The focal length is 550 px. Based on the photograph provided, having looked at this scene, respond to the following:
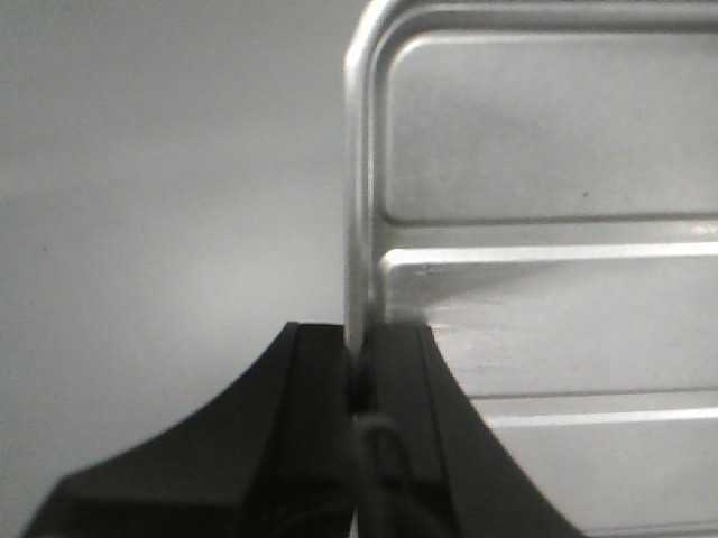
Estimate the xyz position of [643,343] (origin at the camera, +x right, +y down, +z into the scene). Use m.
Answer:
(0.073, 0.024, 0.137)

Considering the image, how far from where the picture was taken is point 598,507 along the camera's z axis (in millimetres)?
152

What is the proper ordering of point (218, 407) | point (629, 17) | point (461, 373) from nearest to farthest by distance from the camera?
point (218, 407) → point (629, 17) → point (461, 373)

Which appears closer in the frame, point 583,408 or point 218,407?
point 218,407

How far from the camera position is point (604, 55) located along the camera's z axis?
0.111 meters

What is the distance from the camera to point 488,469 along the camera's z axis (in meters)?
0.070

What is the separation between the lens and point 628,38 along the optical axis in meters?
0.110

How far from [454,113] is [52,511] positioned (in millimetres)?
93

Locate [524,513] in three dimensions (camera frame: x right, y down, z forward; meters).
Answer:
(0.019, 0.030, 0.061)

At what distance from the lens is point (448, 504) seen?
63 millimetres

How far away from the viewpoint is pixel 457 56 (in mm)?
107

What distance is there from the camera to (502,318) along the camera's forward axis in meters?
0.132

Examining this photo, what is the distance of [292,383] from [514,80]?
0.238ft

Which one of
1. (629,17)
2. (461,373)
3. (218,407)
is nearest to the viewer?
(218,407)

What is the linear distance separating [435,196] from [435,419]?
0.052m

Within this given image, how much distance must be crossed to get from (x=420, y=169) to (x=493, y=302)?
0.038 metres

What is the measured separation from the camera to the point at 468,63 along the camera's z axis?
4.26 inches

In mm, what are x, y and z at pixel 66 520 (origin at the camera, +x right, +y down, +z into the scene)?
(-25, 25, 50)

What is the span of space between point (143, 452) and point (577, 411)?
11.3 centimetres

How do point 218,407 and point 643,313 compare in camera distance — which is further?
point 643,313

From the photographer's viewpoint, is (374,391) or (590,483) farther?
(590,483)

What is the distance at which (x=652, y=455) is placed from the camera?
14.6cm
